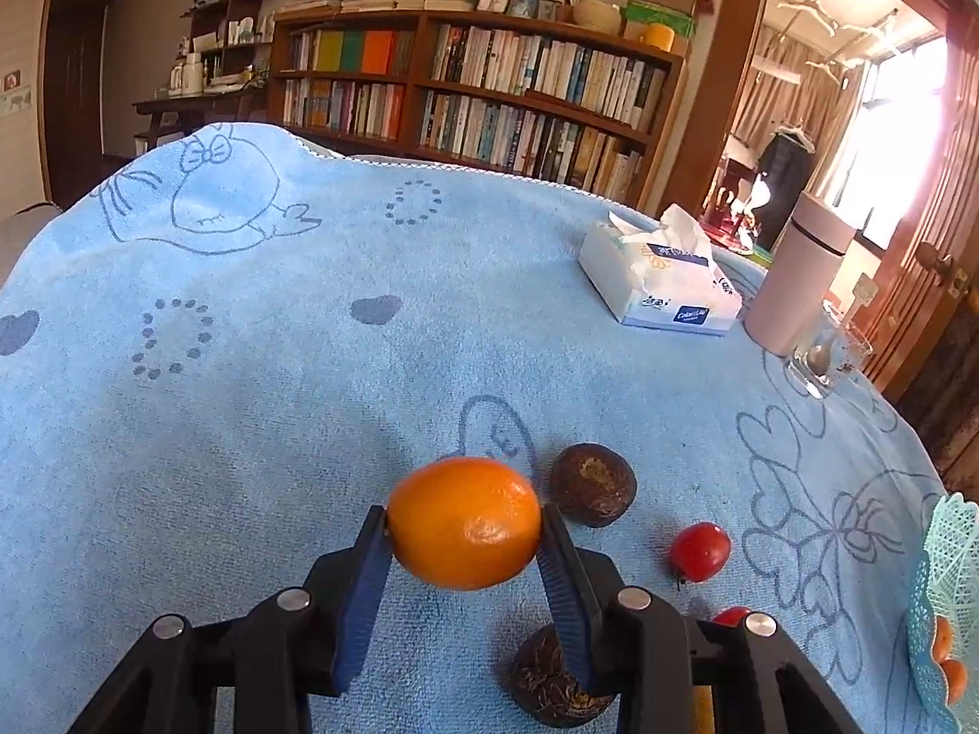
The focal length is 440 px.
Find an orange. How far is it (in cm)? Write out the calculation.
Pixel: (465, 522)
Edges: (388, 521), (541, 526)
Apparent span = sqrt((541 - 388)**2 + (526 - 521)**2) = 153 px
Actual span ~ 3.9 cm
Distance = focal length * actual span / apparent span = 440 * 3.9 / 153 = 11.2 cm
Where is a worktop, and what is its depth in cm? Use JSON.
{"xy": [256, 399], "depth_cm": 19.4}
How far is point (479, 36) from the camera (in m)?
1.004
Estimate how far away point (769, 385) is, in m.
0.296
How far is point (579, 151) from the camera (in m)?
1.095
